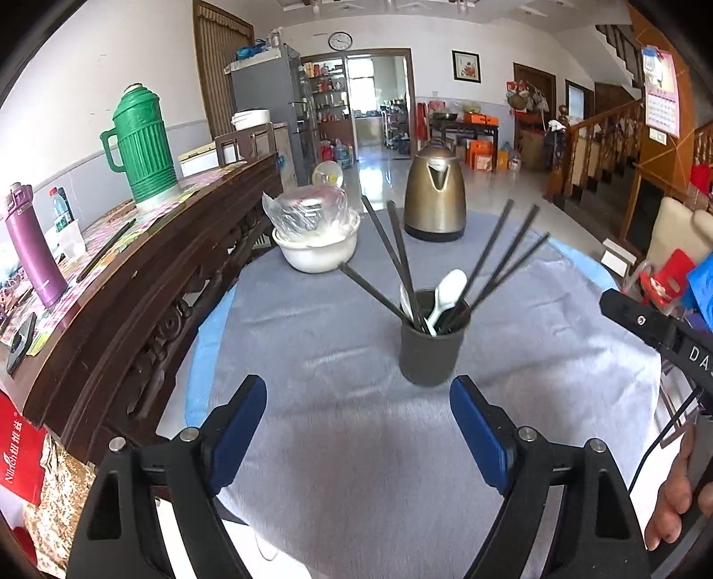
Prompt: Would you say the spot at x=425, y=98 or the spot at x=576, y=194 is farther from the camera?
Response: The spot at x=425, y=98.

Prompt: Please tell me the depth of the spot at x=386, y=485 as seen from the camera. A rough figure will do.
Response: About 24 centimeters.

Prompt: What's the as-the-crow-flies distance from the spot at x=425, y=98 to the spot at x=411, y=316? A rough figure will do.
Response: About 462 centimeters.

